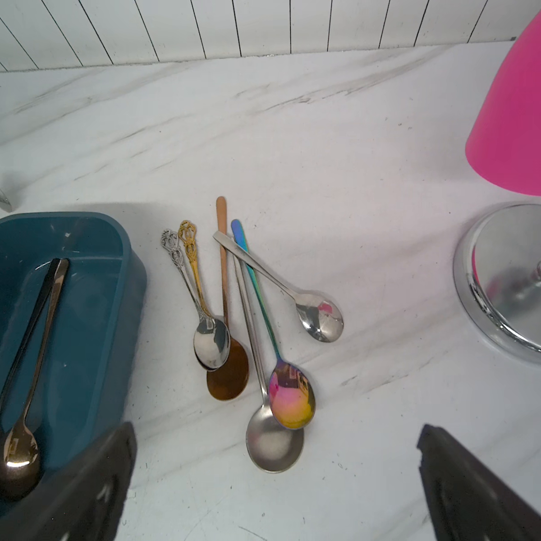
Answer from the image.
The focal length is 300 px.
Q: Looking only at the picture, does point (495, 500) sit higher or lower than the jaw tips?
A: In the picture, point (495, 500) appears lower than the jaw tips.
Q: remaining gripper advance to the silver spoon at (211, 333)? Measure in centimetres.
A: 16.5 centimetres more.
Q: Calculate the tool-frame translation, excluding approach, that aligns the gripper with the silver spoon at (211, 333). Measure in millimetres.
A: Shift 62 millimetres to the left and 87 millimetres down.
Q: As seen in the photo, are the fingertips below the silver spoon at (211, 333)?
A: Yes.
